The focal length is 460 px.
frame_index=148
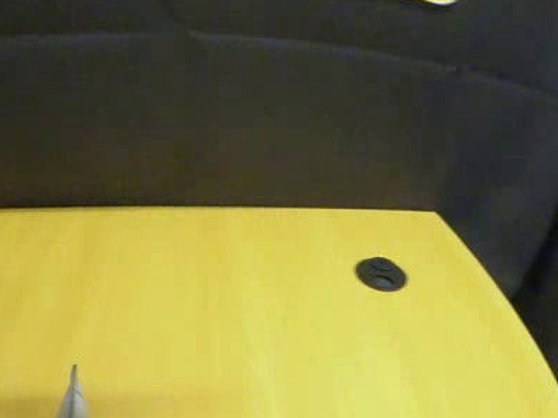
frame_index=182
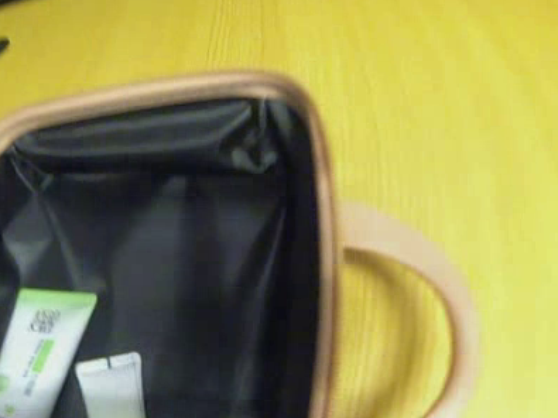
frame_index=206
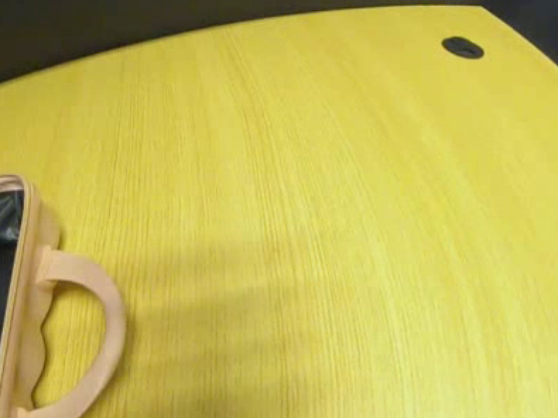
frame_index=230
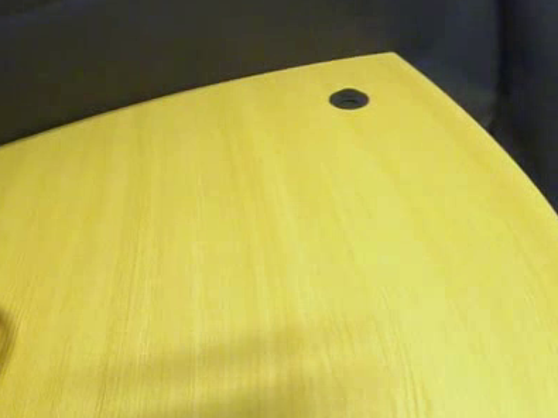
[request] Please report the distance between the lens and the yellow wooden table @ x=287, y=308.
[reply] 0.38 meters
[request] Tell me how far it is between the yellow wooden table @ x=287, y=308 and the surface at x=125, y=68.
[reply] 0.46 meters
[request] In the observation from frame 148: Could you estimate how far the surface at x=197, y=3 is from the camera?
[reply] 0.37 meters
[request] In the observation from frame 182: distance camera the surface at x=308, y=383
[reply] 0.17 meters
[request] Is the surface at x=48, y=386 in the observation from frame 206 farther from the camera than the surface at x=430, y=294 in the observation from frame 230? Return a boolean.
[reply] False
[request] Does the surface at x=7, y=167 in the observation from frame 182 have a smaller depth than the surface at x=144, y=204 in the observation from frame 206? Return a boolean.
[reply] True
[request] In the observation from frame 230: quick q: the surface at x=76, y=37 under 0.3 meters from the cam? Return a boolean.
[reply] False
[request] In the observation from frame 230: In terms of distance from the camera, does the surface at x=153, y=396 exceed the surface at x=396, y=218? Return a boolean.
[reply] False
